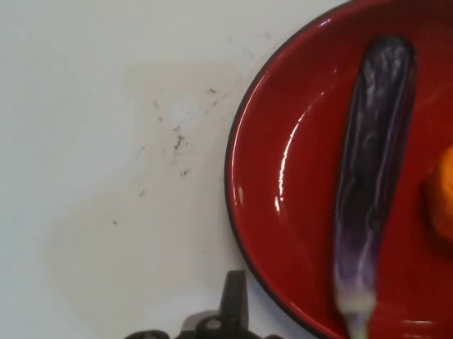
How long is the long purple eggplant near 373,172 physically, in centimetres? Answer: 18.2
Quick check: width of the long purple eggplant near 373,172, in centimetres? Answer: 3.5
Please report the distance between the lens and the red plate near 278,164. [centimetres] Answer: 35.1
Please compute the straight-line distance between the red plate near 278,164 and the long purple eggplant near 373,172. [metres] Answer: 0.074
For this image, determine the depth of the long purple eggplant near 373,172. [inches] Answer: 11.9
